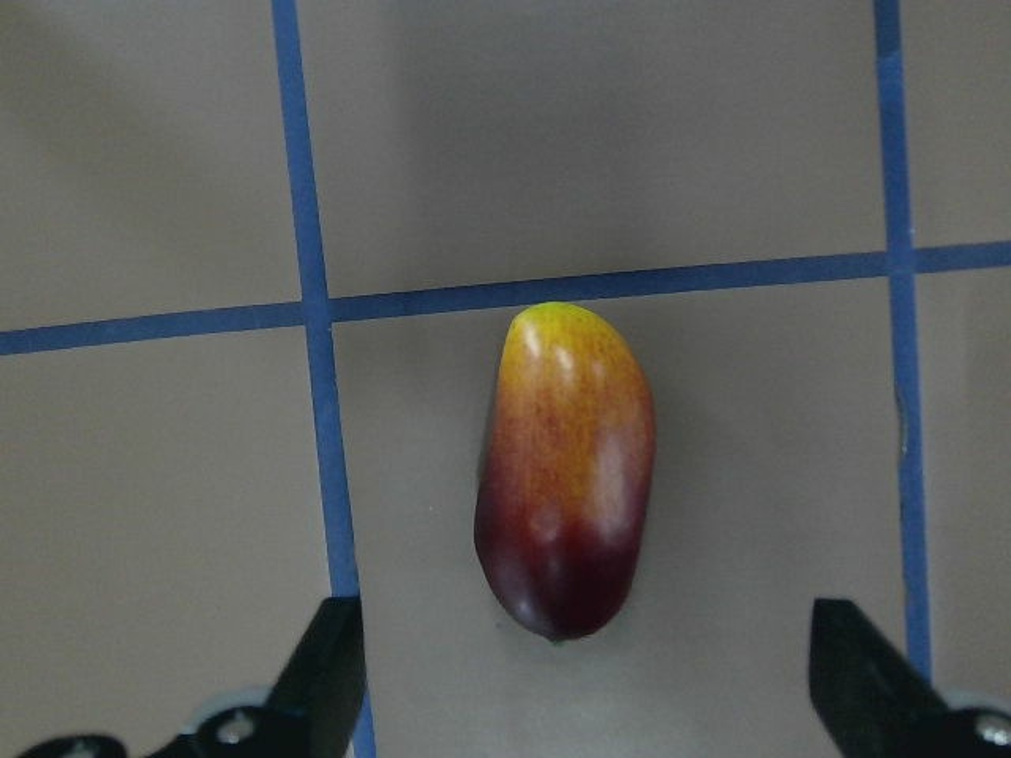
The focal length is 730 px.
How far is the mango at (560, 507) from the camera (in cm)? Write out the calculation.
Actual size ≈ 11.2 cm
Opposite edges: (540, 633), (593, 312)
Size in pixels = √((593 - 540)² + (633 - 312)²) = 325 px
Distance from the camera = focal length · actual size / size in pixels = 730 · 11.2 / 325 = 25.2 cm
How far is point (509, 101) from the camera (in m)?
0.282
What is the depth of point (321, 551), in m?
0.295
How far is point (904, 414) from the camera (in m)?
0.288
